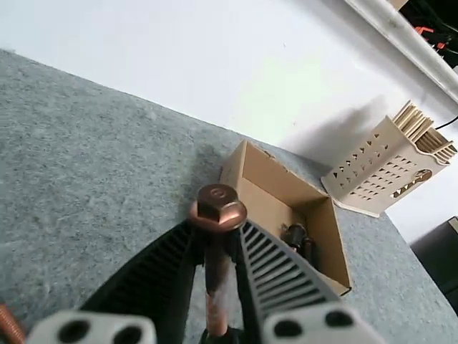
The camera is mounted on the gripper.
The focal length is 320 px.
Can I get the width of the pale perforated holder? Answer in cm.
15.5 centimetres
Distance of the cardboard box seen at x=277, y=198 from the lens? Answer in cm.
46.0 centimetres
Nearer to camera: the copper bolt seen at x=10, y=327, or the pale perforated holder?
The copper bolt
